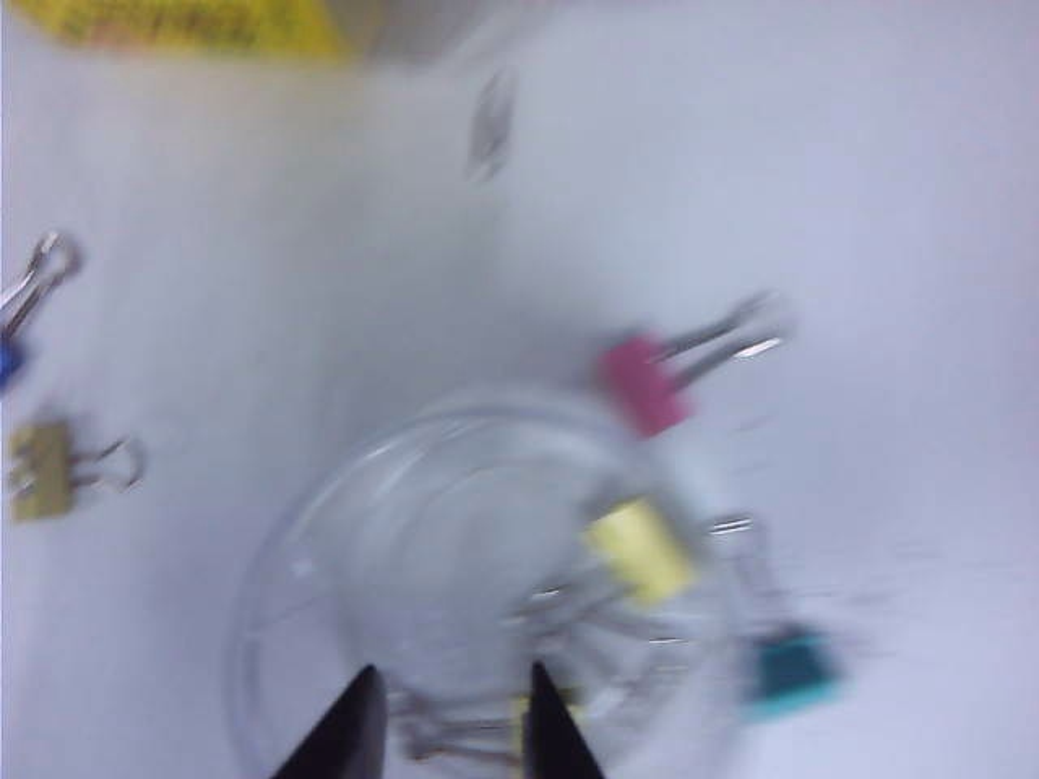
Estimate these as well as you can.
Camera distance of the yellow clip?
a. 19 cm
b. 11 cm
a
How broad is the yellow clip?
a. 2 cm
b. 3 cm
a
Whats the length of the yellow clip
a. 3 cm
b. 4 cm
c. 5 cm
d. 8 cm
a
